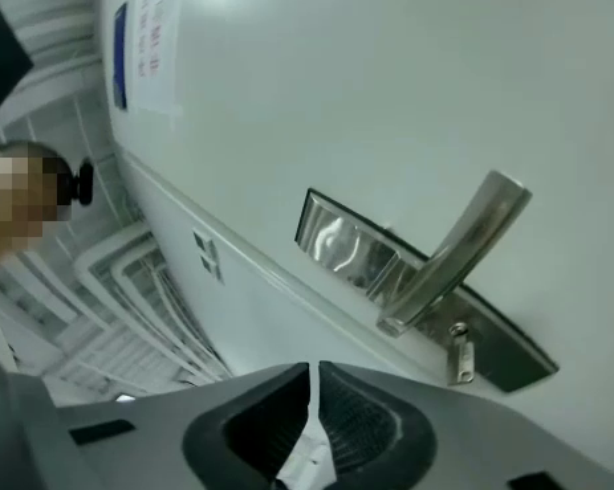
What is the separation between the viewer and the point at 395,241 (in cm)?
17.7

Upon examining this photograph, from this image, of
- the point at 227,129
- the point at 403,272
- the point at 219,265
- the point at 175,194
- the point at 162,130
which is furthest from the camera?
the point at 219,265

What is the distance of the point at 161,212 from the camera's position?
76.1cm

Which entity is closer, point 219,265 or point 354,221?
point 354,221

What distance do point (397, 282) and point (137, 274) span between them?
1.759 metres

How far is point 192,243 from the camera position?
0.674m

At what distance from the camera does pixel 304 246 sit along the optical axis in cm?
25.1

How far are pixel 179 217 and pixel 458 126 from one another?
2.463 ft

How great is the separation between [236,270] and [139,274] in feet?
4.297

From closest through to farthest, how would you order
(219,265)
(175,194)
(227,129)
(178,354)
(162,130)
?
1. (227,129)
2. (162,130)
3. (175,194)
4. (219,265)
5. (178,354)

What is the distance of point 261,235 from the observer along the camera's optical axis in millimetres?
299

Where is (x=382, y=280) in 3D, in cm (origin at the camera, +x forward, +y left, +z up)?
(19.8, -7.8, -3.6)

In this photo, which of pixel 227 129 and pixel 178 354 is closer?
pixel 227 129

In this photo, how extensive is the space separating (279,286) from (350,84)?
1.198 ft

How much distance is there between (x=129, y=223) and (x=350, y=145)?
1483 mm

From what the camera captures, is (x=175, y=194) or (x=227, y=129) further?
(x=175, y=194)

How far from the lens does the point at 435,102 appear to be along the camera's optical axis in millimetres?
112

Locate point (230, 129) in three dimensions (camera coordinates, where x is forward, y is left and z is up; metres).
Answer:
(0.231, 0.096, 0.148)

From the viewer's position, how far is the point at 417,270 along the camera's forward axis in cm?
16.9

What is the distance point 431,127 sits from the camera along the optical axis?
0.122 metres

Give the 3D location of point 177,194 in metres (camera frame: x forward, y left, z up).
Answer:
(0.511, 0.364, 0.149)

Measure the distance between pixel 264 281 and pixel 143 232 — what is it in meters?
1.143

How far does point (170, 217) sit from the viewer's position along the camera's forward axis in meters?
0.708
